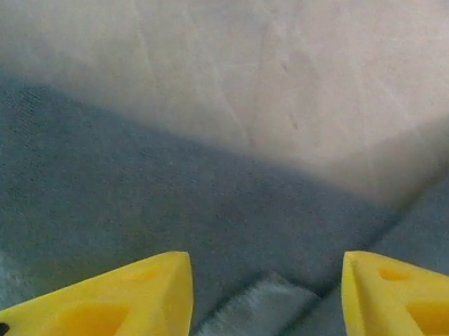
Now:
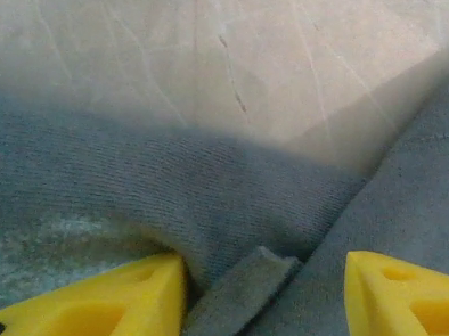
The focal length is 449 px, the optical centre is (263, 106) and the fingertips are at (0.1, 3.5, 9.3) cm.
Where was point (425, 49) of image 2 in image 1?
out of view
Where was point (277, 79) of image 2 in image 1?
[328, 104]
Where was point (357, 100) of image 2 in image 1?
[401, 133]
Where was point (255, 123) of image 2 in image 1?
[305, 140]
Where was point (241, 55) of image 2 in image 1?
[298, 80]
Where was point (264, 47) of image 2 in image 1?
[320, 75]
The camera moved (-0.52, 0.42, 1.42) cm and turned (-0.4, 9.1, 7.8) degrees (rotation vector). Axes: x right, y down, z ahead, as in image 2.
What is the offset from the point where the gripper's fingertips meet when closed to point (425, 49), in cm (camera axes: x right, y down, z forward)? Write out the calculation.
Same point in image 1: out of view, so can't triangulate
Estimated depth ≈ 11.8 cm
Right of the camera = (x - centre x) × depth / focal length = (425 - 263) × 11.8 / 449 = 4.3 cm
Down from the camera = (y - centre y) × depth / focal length = (49 - 106) × 11.8 / 449 = -1.5 cm
From the fingertips = (right, down, depth) - fingertips = (4.3, -1.5, 11.8) - (0.1, 3.5, 9.3) = (4.2, -5.0, 2.5) cm
If I closed now, would that point be between the fingertips? no
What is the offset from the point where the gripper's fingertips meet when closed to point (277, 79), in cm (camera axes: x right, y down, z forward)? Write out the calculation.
Same point in image 1: (328, 104)
Lens distortion: small
Without the rotation = (328, 104) rotated by (0.4, -9.1, -7.8) degrees = (255, 97)
Shift in x = 255 - 277 = -22 px
Pixels from centre = 255 - 263 = -8 px
Depth = (focal length × move right - pixels from centre × move ahead) / shift = (449 × (-0.52) - (-8) × 1.42) / (-22) = (-233.48 - (-11.36)) / (-22) = -222.12 / (-22) = 10.1 cm
Right of the camera = (x - centre x) × depth / focal length = (277 - 263) × 10.1 / 449 = 0.3 cm
Down from the camera = (y - centre y) × depth / focal length = (79 - 106) × 10.1 / 449 = -0.6 cm
From the fingertips = (right, down, depth) - fingertips = (0.3, -0.6, 10.1) - (0.1, 3.5, 9.3) = (0.2, -4.1, 0.8) cm
If I closed now, would that point be between the fingertips? no
